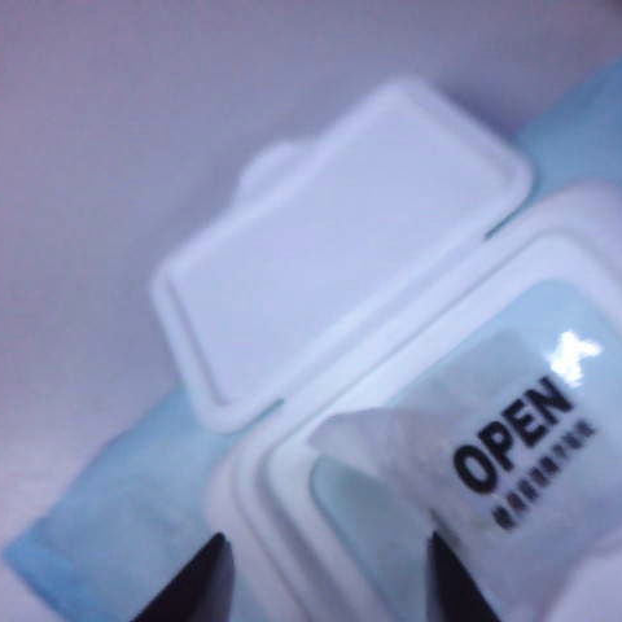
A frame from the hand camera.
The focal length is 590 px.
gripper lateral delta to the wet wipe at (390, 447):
right by 1 cm
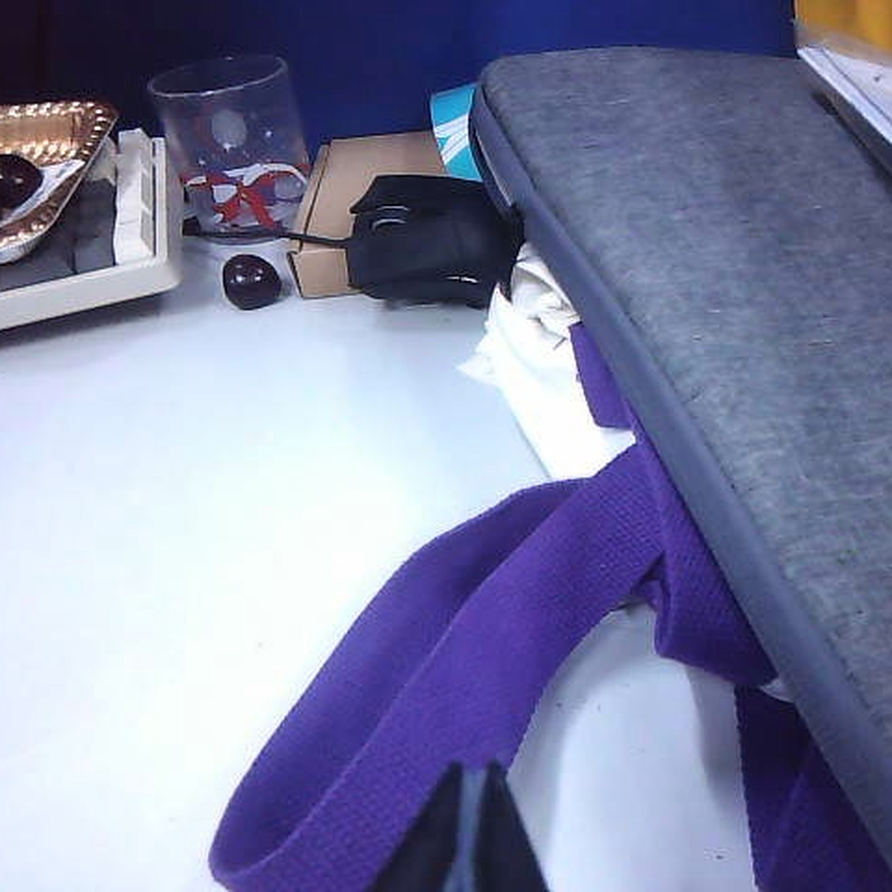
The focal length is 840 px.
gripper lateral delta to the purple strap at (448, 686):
left by 2 cm
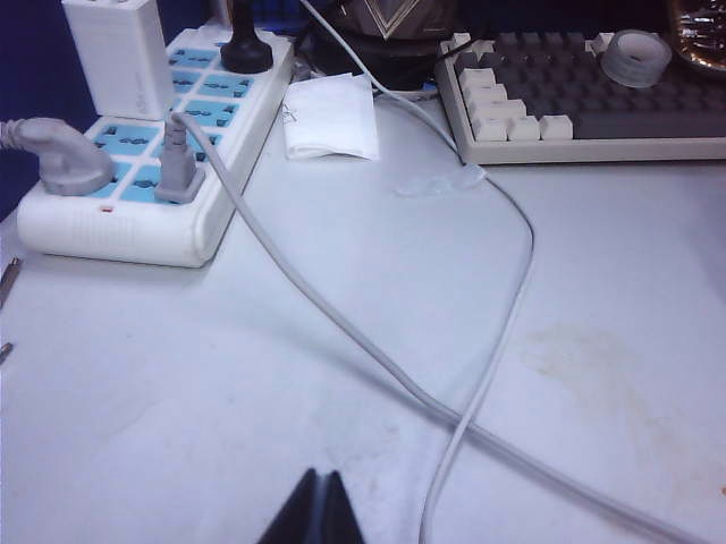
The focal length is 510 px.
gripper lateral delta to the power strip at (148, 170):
left by 12 cm
